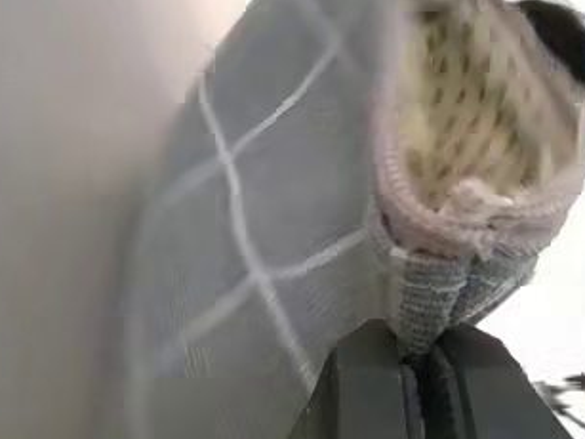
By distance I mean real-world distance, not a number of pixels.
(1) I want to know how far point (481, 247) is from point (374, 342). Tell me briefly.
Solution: My estimate is 0.016 m.
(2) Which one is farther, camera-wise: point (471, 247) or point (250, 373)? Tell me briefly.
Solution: Point (250, 373) is the farther one.
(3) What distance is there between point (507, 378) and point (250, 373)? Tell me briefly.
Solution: Somewhere around 0.056 m.
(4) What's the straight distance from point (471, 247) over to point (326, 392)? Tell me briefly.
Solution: Approximately 0.022 m.
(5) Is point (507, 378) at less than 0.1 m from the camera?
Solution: yes
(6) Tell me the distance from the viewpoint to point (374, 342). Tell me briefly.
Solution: About 0.082 m.
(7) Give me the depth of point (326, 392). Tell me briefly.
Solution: I'd say 0.076 m.
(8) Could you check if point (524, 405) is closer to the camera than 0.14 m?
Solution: yes
